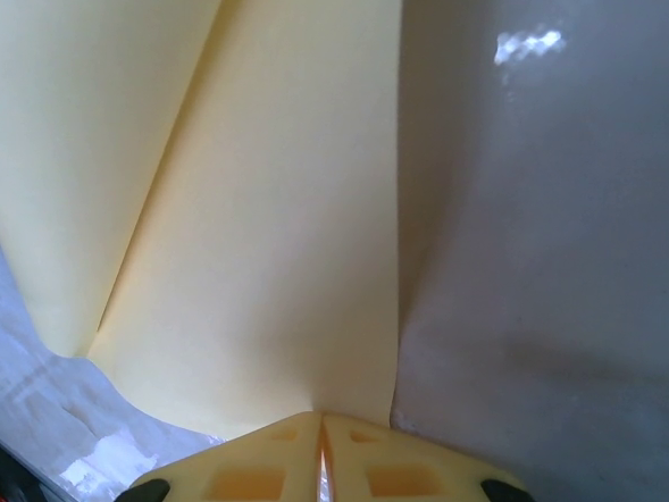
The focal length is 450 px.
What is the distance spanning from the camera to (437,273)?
6.1 centimetres

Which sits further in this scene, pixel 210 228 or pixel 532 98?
pixel 210 228

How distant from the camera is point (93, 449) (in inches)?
7.21

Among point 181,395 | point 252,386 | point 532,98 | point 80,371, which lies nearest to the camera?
point 532,98

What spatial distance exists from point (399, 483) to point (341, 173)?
0.05 meters

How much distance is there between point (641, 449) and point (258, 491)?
5.4cm

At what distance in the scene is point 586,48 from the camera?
4.3 cm

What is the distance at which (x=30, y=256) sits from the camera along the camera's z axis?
88 millimetres

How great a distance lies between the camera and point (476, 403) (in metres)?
0.07

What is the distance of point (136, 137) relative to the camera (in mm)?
73

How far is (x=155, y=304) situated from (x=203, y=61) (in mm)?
58

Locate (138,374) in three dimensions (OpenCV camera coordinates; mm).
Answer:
(-55, 35, 123)

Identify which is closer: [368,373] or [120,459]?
[368,373]

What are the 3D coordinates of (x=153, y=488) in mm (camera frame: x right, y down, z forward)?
(-25, 33, 60)

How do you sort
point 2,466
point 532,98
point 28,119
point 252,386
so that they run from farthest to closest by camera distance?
point 2,466
point 252,386
point 28,119
point 532,98

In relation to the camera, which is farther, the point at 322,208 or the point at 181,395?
the point at 181,395

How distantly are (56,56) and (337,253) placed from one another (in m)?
0.05

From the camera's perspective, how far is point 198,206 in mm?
78

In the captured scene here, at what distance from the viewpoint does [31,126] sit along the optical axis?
2.70 inches

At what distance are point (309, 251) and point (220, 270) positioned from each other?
22 mm

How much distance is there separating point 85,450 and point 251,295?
165mm

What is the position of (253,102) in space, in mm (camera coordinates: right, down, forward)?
(-11, -21, 63)

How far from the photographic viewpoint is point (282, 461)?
6.8 cm
